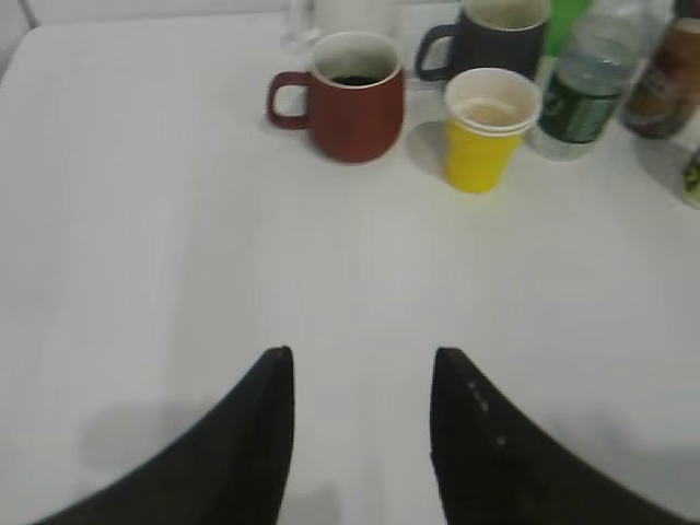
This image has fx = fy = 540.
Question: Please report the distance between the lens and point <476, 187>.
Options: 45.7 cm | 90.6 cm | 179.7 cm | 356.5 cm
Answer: 45.7 cm

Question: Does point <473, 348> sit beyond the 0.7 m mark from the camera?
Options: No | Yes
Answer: No

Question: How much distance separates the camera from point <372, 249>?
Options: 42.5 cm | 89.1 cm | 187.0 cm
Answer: 42.5 cm

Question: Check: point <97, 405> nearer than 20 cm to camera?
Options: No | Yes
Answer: No

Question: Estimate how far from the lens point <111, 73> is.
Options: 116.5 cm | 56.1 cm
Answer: 56.1 cm

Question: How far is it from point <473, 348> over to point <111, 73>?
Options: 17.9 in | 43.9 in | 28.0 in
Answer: 17.9 in

